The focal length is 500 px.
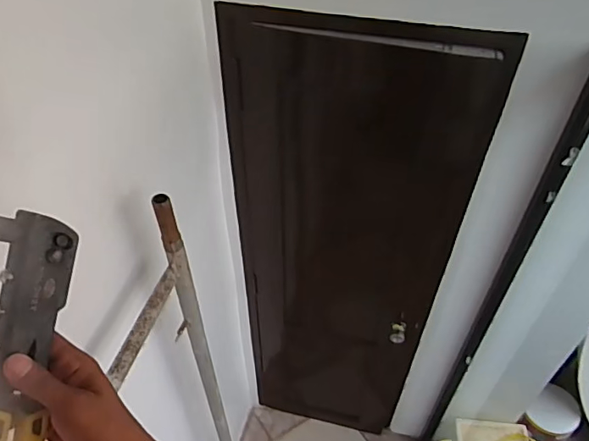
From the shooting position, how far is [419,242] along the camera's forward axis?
1811mm

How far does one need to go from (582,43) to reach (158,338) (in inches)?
48.96

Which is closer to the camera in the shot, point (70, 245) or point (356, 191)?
point (70, 245)

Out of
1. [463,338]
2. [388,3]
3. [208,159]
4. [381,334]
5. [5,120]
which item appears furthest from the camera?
[381,334]

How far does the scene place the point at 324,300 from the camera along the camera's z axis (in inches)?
93.62

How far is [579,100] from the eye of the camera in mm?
1231

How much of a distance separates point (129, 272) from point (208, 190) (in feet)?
2.108

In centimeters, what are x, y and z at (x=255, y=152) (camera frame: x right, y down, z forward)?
(-11.9, -19.1, 154.7)

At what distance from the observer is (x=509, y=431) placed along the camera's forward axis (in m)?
2.275

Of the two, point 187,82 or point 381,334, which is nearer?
point 187,82

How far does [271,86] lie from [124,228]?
0.580 meters

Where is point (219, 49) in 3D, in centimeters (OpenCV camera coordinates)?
(-19.5, -43.0, 137.5)

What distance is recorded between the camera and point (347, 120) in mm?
2027

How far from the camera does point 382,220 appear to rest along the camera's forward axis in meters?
1.944

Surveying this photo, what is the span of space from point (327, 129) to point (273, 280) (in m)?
0.674

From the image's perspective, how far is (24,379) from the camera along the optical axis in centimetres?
35.2

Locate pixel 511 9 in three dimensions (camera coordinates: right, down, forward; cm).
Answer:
(47.4, -45.0, 116.6)

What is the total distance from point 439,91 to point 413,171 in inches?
10.80

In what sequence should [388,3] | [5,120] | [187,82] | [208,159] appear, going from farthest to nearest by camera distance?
[208,159]
[187,82]
[388,3]
[5,120]

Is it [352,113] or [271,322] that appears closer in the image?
[352,113]

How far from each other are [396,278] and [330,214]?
1.457 ft

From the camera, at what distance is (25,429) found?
370 millimetres

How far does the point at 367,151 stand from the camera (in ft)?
6.415
